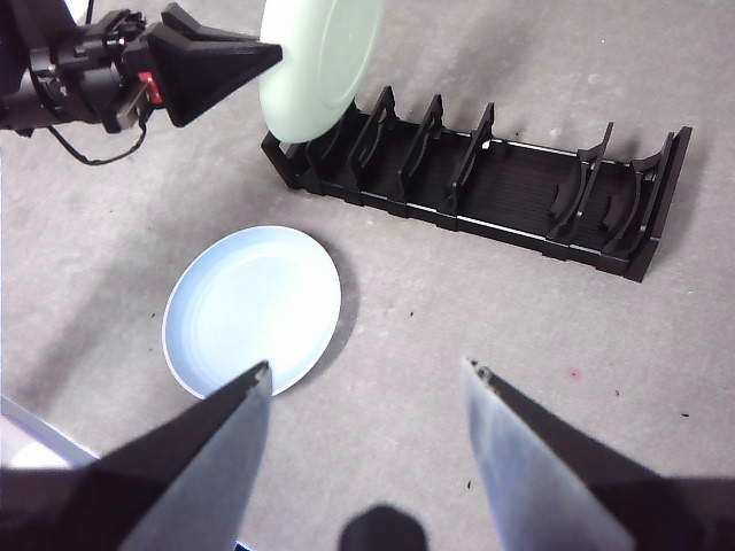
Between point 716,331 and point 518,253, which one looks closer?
point 716,331

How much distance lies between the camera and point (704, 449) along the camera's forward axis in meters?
0.412

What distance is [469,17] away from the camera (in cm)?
67.5

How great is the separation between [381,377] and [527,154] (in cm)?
28.1

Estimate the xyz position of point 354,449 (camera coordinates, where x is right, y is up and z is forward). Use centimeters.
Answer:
(-2.1, -16.2, 47.7)

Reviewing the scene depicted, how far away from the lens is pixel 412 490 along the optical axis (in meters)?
0.451

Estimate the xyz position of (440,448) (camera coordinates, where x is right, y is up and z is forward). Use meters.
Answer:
(0.056, -0.155, 0.460)

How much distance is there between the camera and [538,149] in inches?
21.41

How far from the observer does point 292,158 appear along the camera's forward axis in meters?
0.590

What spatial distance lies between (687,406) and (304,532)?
13.41 inches

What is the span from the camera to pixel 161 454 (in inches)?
3.27

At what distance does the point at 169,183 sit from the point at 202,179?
0.048 meters

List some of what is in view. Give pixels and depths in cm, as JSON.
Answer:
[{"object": "rack", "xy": [482, 172], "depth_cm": 56.1}, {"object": "green plate", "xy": [317, 56], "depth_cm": 38.2}, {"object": "blue plate", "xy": [252, 308], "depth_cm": 56.8}]

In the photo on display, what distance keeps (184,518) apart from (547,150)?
0.529 m

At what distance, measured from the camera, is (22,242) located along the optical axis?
0.692 meters

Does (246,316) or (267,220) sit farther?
(267,220)

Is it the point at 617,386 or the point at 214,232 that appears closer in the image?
the point at 617,386

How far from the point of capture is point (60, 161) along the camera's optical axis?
74.4cm
